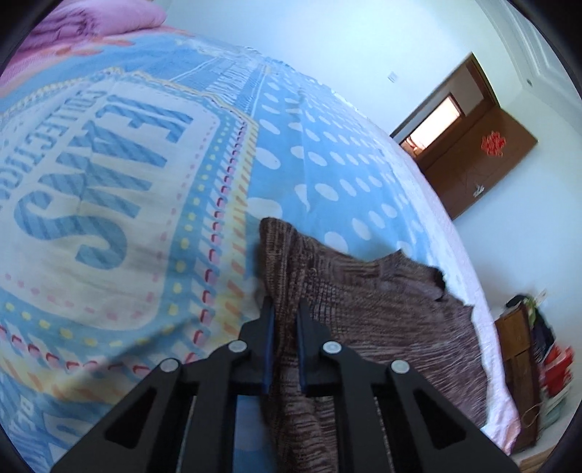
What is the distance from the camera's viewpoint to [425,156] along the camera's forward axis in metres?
2.333

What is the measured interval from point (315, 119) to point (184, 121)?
30.2 cm

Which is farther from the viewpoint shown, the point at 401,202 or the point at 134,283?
the point at 401,202

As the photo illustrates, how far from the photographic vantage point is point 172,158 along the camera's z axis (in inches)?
5.73

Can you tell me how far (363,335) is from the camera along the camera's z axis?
148mm

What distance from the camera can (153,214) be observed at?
0.117m

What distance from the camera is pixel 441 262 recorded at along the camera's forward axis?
1.178 ft

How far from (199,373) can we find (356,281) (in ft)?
0.481

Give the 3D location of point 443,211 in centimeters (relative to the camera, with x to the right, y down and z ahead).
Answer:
(67.4, -15.3, 75.9)

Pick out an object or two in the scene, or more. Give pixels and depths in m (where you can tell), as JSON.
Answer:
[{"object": "cluttered wooden stand", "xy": [527, 364]}, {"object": "brown door", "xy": [483, 145]}, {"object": "brown knitted garment", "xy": [367, 309], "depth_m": 0.165}]

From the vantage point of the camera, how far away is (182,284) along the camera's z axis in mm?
107

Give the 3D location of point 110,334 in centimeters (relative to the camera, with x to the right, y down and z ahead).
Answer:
(-7.9, 3.9, 7.3)

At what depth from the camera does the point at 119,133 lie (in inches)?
5.00

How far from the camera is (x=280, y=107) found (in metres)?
0.327

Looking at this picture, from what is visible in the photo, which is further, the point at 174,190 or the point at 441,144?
the point at 441,144

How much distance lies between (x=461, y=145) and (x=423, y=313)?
288.8 cm

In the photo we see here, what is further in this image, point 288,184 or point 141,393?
point 288,184

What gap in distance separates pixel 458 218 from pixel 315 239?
259.3 centimetres
